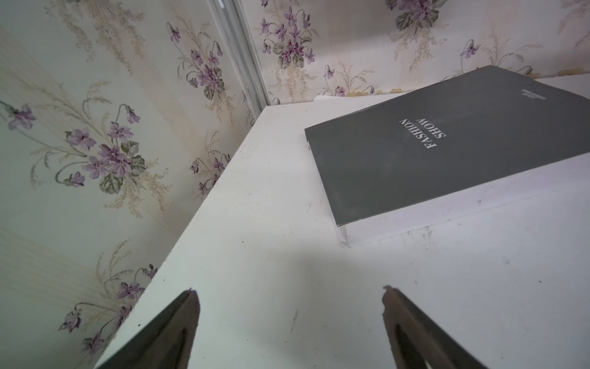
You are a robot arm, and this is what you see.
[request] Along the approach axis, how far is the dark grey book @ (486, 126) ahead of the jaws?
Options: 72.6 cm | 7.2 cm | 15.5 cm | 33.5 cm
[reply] 15.5 cm
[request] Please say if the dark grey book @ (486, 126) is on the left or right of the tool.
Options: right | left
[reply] right
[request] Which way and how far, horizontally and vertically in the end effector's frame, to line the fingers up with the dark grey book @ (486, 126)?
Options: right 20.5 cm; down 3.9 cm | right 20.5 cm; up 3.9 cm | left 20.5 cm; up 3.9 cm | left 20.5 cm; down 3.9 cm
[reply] right 20.5 cm; up 3.9 cm
